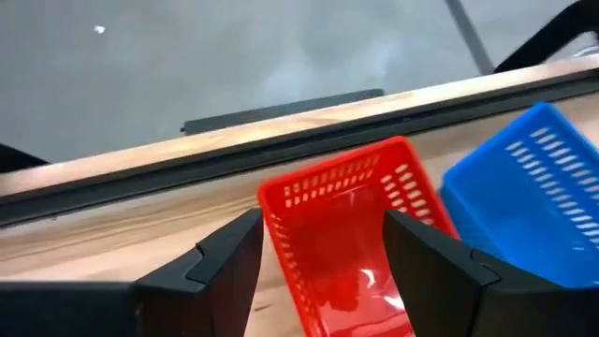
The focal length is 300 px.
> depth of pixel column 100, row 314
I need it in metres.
That's 0.033 m.
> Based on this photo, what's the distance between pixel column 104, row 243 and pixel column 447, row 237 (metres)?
Approximately 0.253 m.
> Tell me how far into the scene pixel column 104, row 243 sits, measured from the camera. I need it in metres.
It's roughly 0.237 m from the lens.
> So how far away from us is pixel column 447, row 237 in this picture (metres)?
That's 0.079 m.
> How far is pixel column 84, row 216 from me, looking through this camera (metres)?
Depth: 0.242 m.
